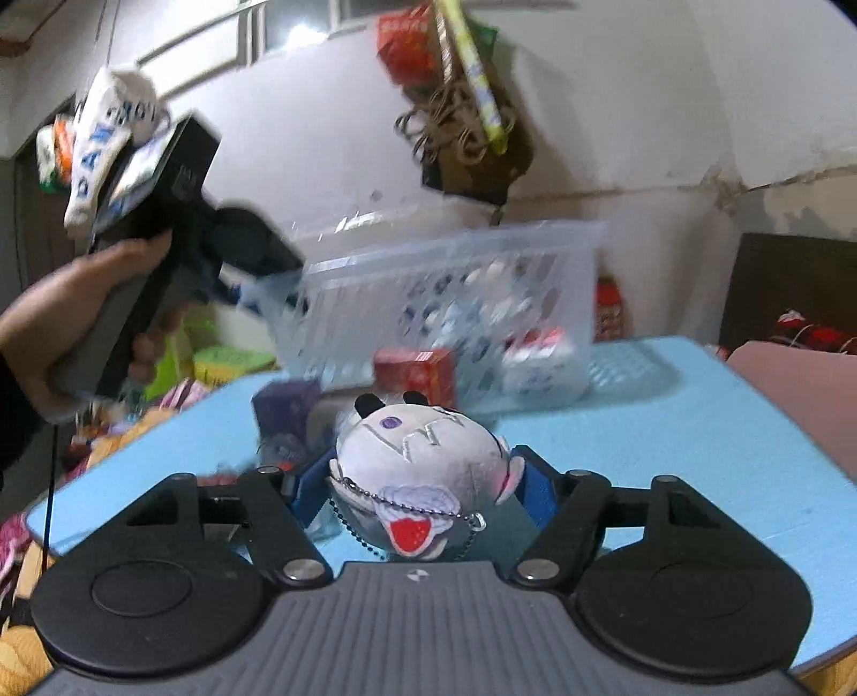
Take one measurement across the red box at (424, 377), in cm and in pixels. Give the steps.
Physical size ≈ 5.2 cm
Opposite edges: (374, 377), (454, 378)
Size in the image = sqrt((454 - 374)^2 + (378 - 377)^2) = 80 px
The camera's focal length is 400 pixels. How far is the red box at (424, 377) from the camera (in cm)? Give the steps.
Depth = focal length * physical size / size in the image = 400 * 5.2 / 80 = 26.0 cm
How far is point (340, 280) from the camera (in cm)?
26.1
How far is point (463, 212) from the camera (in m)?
1.078
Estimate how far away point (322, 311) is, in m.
0.276
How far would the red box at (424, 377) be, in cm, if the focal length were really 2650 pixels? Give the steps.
Depth = focal length * physical size / size in the image = 2650 * 5.2 / 80 = 172.2 cm
